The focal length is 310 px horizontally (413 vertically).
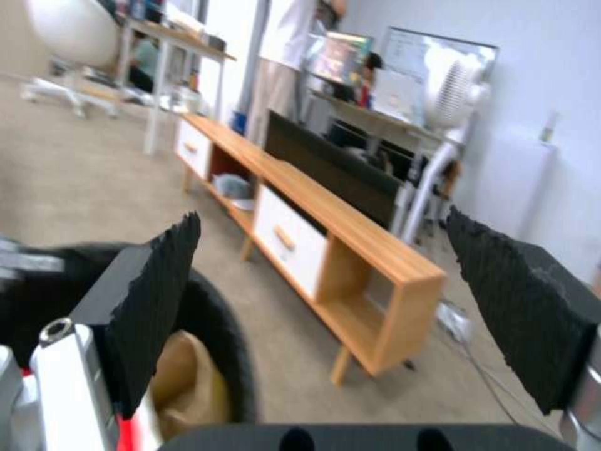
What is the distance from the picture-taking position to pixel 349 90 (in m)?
2.774

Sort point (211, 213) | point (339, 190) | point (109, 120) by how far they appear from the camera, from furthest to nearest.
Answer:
1. point (109, 120)
2. point (211, 213)
3. point (339, 190)

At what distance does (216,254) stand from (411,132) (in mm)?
1642

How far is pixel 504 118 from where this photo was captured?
3.358 m

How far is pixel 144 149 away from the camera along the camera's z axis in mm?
2392

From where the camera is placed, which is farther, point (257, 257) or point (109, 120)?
point (109, 120)

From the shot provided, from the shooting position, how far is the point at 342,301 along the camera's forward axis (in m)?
1.204

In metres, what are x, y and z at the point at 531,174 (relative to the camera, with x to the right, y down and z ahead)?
(2.265, -0.371, 2.988)

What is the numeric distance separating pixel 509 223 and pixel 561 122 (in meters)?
0.870

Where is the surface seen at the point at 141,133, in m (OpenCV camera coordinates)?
(-1.408, -0.604, 2.699)

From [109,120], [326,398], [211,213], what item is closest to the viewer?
[326,398]

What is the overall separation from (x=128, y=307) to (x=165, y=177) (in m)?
2.187

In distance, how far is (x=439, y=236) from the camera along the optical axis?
11.063 ft

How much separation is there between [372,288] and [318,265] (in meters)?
0.297

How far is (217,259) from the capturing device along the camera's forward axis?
58.29 inches

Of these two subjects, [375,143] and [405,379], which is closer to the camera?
[405,379]

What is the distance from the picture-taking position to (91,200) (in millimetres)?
1517

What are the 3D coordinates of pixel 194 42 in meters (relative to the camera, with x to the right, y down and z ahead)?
(-0.826, -1.062, 2.377)

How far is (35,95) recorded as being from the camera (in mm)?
2565

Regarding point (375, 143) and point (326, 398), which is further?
point (375, 143)

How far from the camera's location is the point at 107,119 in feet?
8.858

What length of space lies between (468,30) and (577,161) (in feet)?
5.195

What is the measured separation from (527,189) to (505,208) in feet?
0.760
